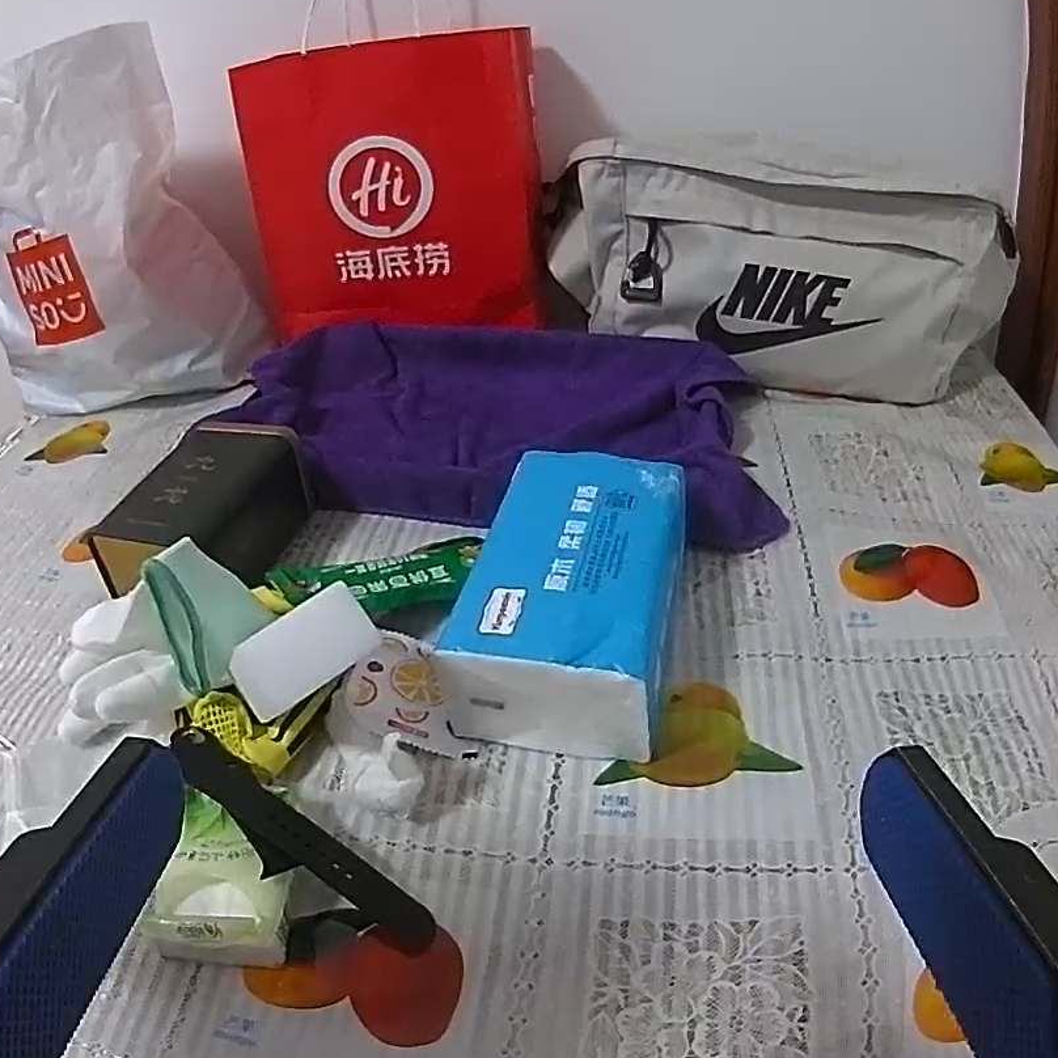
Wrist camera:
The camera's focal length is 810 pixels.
The Euclidean distance from the red paper bag at (x=390, y=160) to the blue tissue pack at (x=551, y=644) measures 43.3cm.
The estimated width of the blue tissue pack at (x=551, y=644) is 8.8cm.
Comparing how far the red paper bag at (x=390, y=160) and the blue tissue pack at (x=551, y=644) are from the camera, the farther is the red paper bag.
From the lens, the purple towel at (x=406, y=420) is about 57.8cm away.
